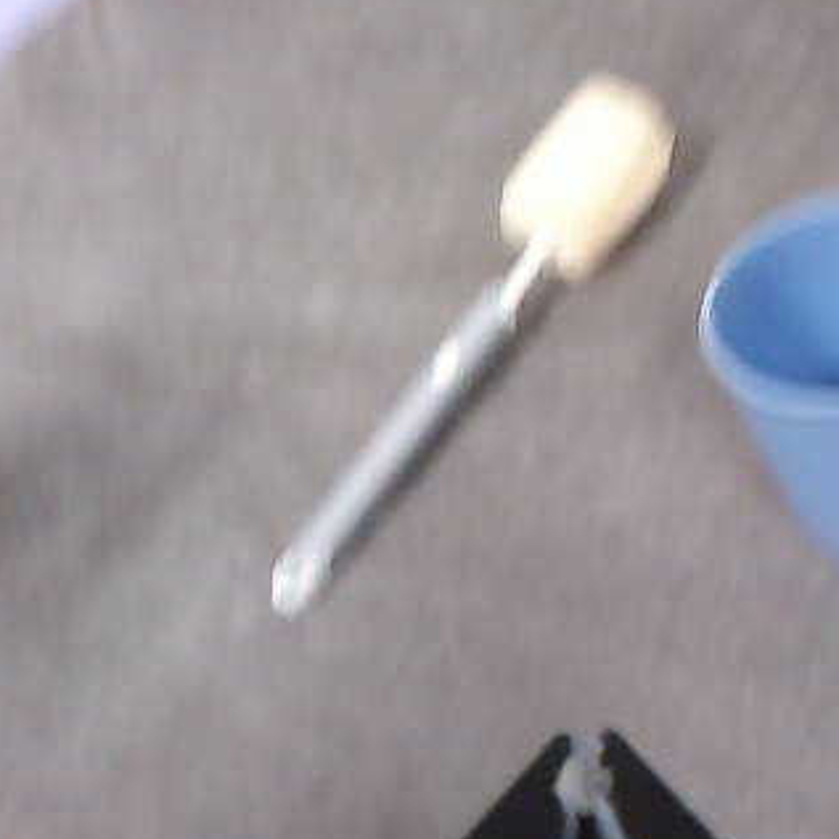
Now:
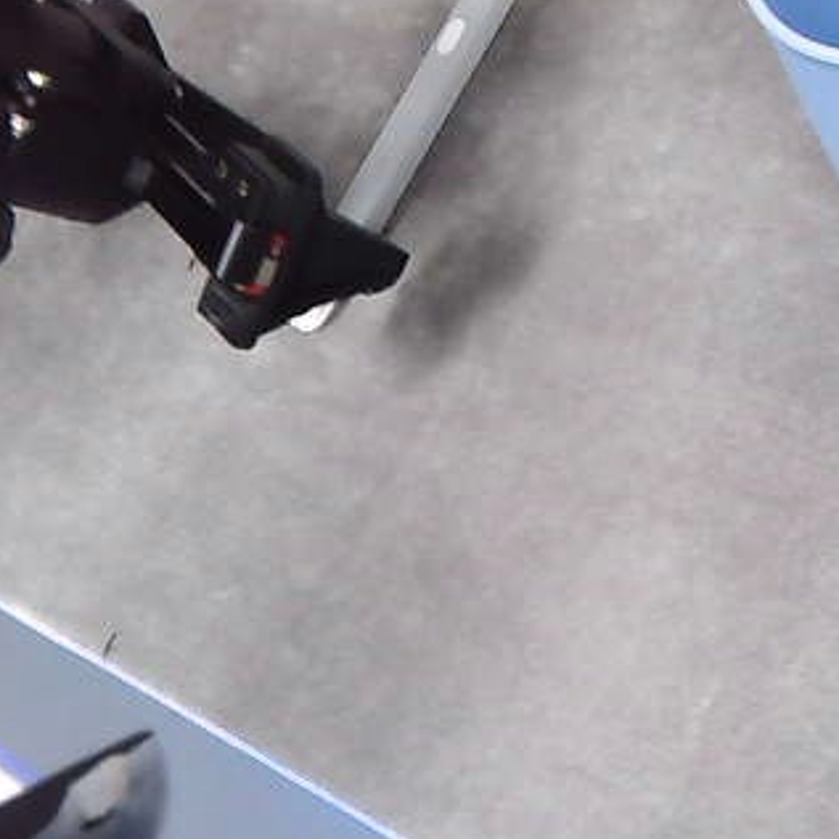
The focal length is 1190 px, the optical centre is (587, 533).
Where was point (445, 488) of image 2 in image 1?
[412, 755]
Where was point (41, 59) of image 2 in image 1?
moved
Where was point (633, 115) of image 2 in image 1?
[607, 434]
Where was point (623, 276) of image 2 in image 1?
[592, 569]
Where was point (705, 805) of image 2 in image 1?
out of view
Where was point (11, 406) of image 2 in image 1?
out of view
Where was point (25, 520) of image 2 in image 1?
out of view
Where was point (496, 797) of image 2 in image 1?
out of view
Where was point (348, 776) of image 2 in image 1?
out of view
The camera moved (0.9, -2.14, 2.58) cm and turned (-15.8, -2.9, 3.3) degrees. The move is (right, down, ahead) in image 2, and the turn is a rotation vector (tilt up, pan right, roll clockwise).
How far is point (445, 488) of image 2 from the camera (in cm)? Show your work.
In image 1: (412, 755)
Lens distortion: small
With the camera's turn undone = (412, 755) rotated by (15.8, 2.9, -3.3) degrees = (479, 432)
Disparity in y = 432 - 488 = -56 px
Pixels from centre = 432 - 533 = -101 px
Depth = (focal length · move down - pixels from centre · move ahead) / disparity = (1190 · (-2.14) - (-101) · 2.58) / (-56) = (-2546.6 - (-260.58)) / (-56) = -2286.02 / (-56) = 40.8 cm
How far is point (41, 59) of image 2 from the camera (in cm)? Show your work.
In image 1: it moved, so can't triangulate
Estimated depth ≈ 32.4 cm
